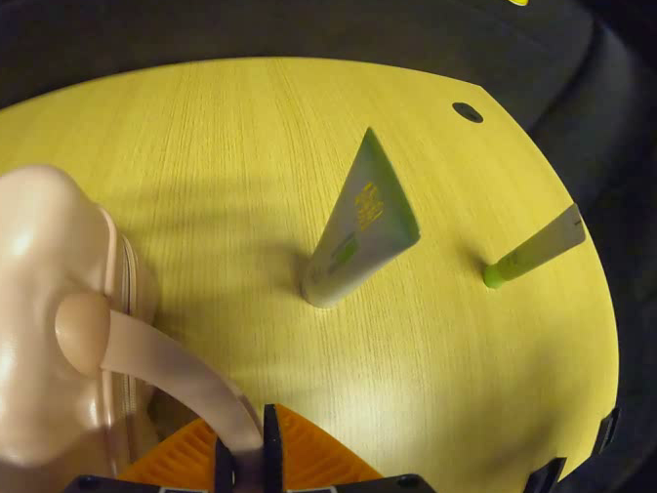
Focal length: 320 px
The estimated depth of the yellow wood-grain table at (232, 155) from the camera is 28.4 centimeters.
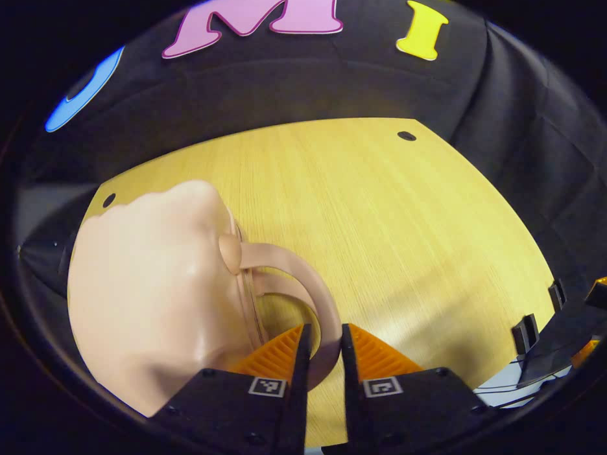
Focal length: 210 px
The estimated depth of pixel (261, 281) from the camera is 18.2 centimeters.
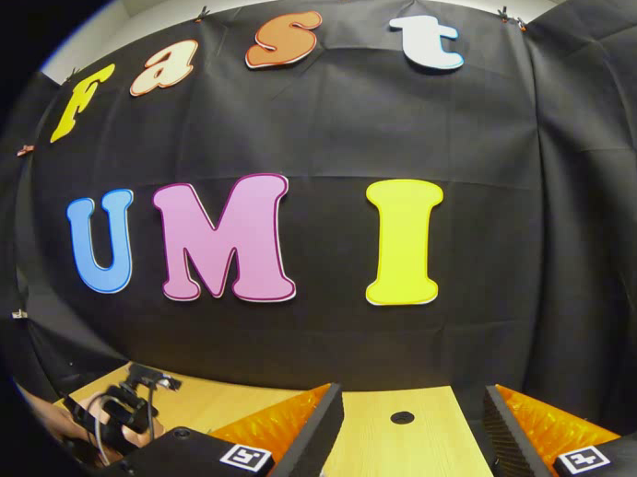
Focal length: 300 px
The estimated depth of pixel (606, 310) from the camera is 37.4 centimeters.
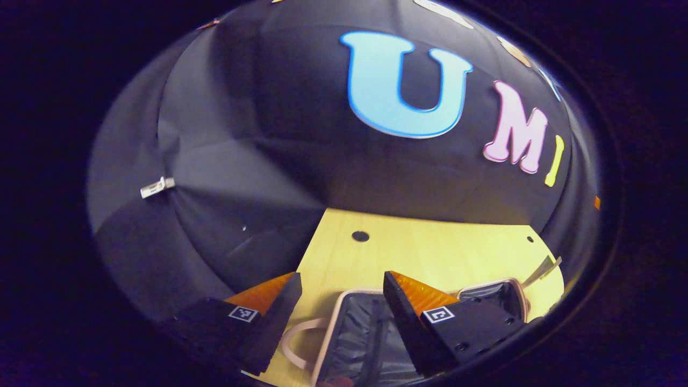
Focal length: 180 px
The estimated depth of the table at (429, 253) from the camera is 40.6 centimeters.
